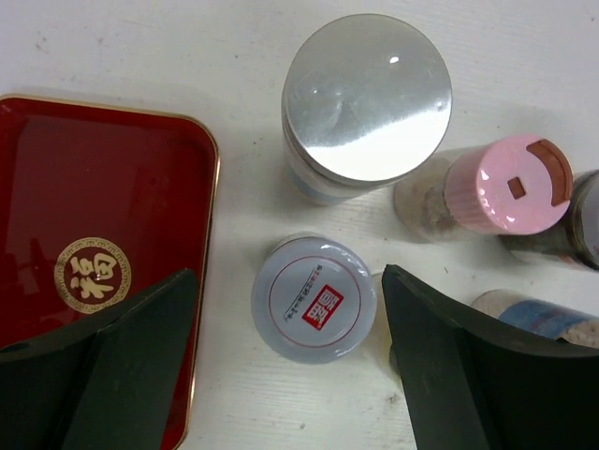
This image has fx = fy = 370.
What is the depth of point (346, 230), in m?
0.272
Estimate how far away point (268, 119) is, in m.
0.269
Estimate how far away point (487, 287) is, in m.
0.276
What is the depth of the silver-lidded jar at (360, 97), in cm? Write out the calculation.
Physical size ≈ 5.7 cm
Opposite edges: (334, 21), (390, 183)
Size in pixels = √((390 − 334)² + (183 − 21)²) = 171 px
Depth = focal length × physical size / size in pixels = 370 × 5.7 / 171 = 12.3 cm
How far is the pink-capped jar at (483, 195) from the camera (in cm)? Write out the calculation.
Physical size ≈ 4.3 cm
Opposite edges: (480, 147), (486, 234)
Size in pixels = √((486 − 480)² + (234 − 147)²) = 87 px
Depth = focal length × physical size / size in pixels = 370 × 4.3 / 87 = 18.3 cm
